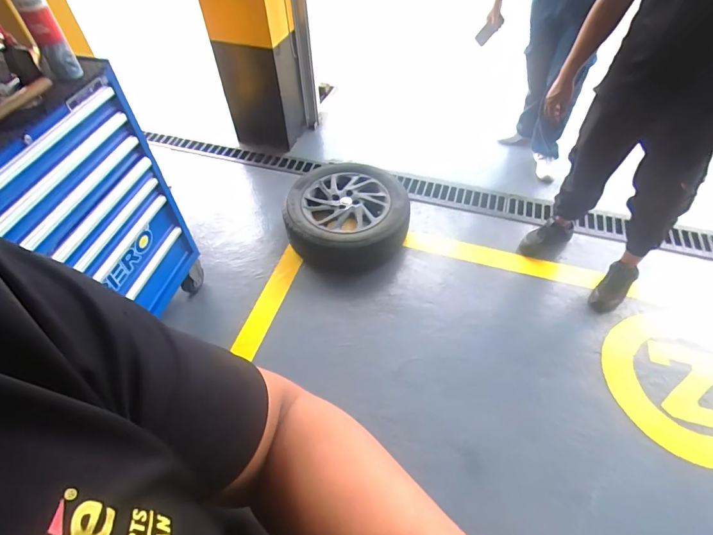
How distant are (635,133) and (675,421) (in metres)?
1.002

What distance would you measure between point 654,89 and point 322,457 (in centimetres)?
151.9

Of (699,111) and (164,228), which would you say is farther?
(164,228)

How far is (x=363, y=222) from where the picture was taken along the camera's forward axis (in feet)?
6.069

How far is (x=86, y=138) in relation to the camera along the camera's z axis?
1.238m

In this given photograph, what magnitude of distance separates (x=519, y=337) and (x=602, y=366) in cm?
30.8

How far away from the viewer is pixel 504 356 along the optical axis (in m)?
1.557

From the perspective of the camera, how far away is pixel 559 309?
5.587 ft

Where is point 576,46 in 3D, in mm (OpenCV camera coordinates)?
(688, -692, 1277)

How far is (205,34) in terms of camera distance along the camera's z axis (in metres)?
2.340

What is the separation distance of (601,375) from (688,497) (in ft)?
1.386

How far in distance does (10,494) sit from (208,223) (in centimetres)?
210.3

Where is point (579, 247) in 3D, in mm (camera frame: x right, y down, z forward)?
(1028, -93, 1874)

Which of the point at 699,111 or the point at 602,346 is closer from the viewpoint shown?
the point at 699,111

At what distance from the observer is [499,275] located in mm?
1818

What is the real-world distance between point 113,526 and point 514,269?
6.095 feet

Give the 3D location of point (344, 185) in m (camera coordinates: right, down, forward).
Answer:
(-0.058, -0.404, 1.997)

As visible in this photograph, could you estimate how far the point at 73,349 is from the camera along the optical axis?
0.578 ft

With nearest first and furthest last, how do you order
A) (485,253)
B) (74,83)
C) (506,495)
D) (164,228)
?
(74,83), (506,495), (164,228), (485,253)

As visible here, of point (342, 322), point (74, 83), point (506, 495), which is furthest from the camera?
point (342, 322)

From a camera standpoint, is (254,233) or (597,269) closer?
(597,269)

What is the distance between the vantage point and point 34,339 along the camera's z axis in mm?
165

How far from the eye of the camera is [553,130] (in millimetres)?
2145
